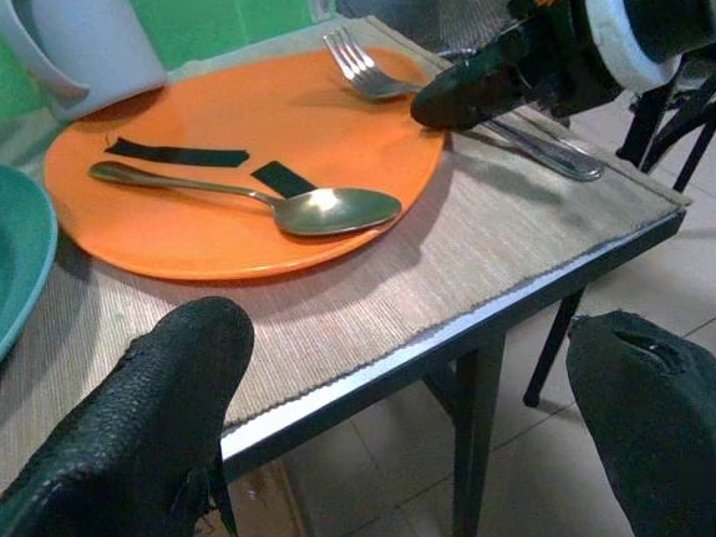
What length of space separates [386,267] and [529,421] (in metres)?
0.746

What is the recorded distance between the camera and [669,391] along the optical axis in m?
0.068

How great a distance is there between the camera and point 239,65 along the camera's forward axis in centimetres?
36.9

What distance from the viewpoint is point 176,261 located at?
0.223 metres

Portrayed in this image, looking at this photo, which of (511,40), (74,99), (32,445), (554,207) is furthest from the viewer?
(74,99)

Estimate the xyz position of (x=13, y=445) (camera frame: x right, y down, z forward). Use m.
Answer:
(-0.123, 0.063, 0.180)

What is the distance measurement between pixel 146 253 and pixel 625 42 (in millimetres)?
213

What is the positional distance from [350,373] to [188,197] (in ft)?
0.466

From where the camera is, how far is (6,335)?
0.570 ft

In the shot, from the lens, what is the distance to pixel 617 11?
0.585ft

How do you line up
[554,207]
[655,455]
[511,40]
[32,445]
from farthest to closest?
[554,207] → [511,40] → [32,445] → [655,455]

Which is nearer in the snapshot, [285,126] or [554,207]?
[554,207]

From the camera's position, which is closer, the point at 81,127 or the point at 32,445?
the point at 32,445

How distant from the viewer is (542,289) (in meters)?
0.213

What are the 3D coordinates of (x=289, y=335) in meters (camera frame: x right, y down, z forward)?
(-0.027, 0.027, 0.202)

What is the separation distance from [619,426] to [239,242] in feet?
0.607

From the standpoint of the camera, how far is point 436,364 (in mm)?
205

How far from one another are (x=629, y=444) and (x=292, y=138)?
0.261 meters

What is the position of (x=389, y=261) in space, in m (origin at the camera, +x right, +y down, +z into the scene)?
(0.014, -0.003, 0.225)

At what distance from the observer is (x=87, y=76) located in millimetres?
301

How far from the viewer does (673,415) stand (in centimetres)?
6.7

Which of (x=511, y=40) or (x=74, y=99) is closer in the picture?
(x=511, y=40)

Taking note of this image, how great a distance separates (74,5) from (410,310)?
26.0cm
